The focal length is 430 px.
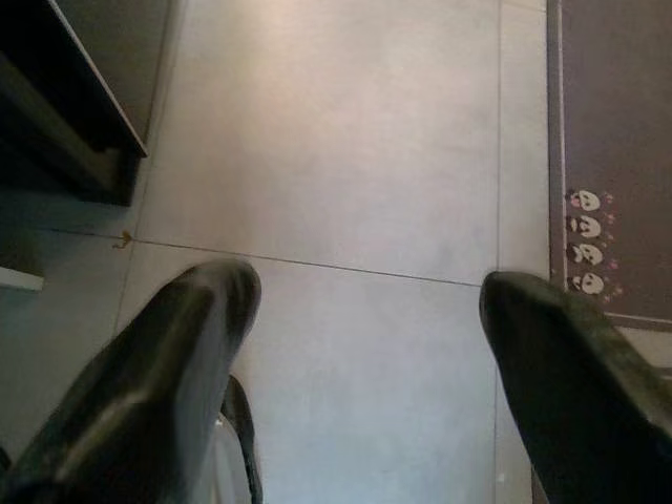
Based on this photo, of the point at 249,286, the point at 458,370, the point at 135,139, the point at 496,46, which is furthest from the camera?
the point at 496,46

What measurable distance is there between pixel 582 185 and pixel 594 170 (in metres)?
0.04

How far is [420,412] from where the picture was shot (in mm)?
643

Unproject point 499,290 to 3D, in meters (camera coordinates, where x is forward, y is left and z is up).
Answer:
(0.092, -0.036, -0.009)

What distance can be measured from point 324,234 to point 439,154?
10.31 inches

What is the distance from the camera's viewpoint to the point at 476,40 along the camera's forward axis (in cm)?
83.1

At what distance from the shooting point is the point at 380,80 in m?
0.78

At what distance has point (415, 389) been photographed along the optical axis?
2.128 feet

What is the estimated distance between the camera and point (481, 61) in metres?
0.82

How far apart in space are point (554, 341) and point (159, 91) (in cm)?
74.2

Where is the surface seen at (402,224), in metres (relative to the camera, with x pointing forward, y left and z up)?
(0.714, -0.113, 0.038)

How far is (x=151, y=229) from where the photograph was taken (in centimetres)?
63.9

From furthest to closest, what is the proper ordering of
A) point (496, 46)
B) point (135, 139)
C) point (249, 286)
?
1. point (496, 46)
2. point (135, 139)
3. point (249, 286)

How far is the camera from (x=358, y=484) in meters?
0.61

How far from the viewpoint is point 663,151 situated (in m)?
0.84

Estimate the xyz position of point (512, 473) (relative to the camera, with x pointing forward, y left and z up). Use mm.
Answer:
(653, -275, -351)

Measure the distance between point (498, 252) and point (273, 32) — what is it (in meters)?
0.56

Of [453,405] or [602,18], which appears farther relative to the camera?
[602,18]

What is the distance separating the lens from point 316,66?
0.76 m

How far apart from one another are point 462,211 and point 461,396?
307mm

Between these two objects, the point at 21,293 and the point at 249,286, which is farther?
the point at 21,293

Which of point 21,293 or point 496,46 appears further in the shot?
point 496,46

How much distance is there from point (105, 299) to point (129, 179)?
0.18 meters
